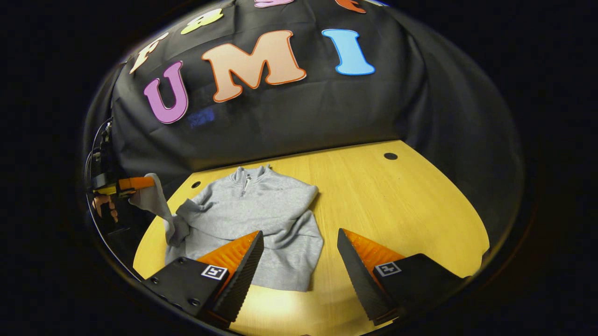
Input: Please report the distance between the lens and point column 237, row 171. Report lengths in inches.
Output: Roughly 22.5 inches.
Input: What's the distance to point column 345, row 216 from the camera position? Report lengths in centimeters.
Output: About 32.3 centimeters.
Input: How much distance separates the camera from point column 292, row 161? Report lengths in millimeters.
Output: Depth: 608 millimeters.
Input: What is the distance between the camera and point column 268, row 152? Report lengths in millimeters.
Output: Maybe 638 millimeters.
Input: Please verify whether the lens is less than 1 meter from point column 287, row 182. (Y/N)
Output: Y
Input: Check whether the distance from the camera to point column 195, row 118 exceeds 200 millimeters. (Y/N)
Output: Y
